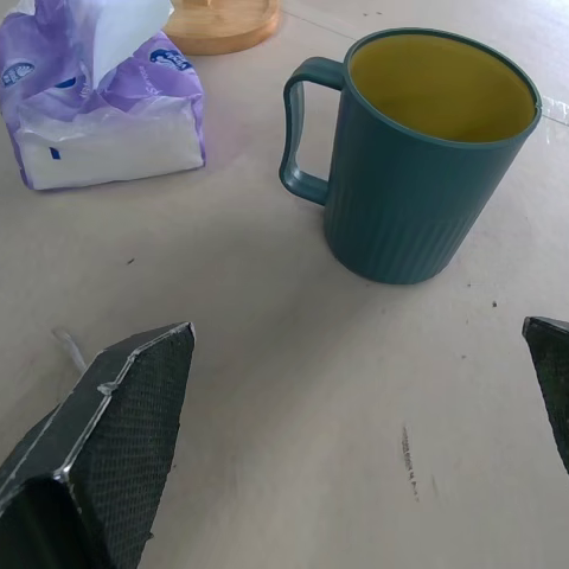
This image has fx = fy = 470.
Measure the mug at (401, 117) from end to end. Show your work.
Actual span ≈ 10.9 cm
Opposite edges: (326, 237), (455, 34)
Span in pixels = √((455 − 326)² + (237 − 34)²) = 241 px
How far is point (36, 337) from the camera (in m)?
0.197
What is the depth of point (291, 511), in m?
0.166
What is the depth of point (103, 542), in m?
0.063
